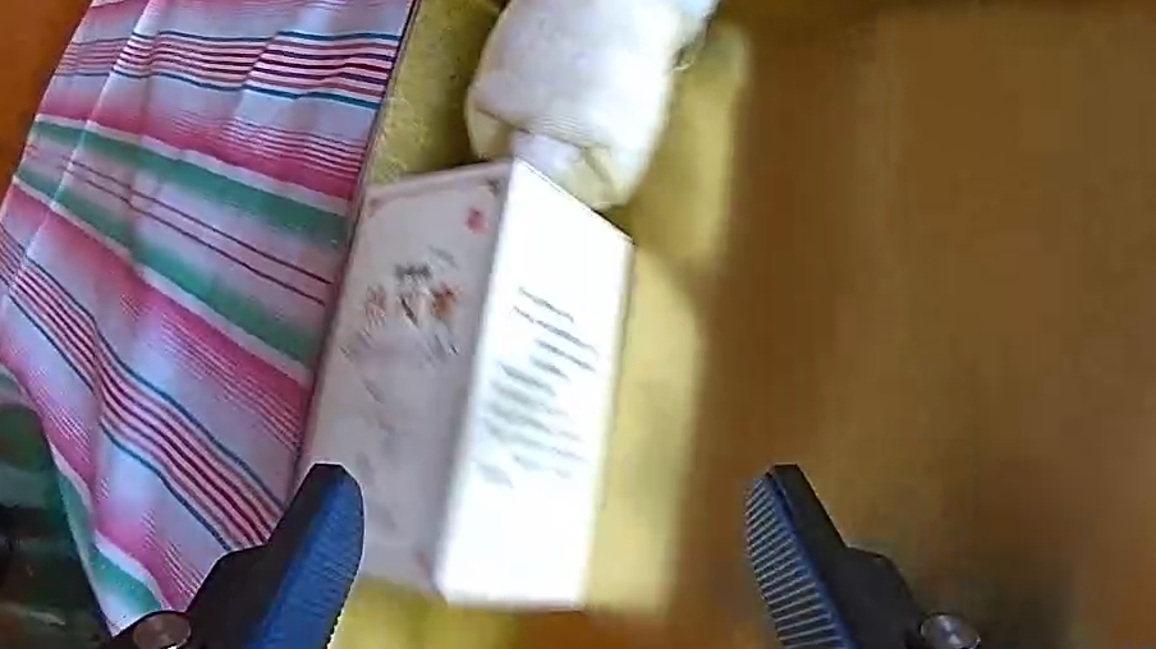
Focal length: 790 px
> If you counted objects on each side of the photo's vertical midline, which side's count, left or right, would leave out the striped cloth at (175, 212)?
Right.
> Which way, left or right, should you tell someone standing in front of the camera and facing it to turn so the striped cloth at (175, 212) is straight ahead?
Right.
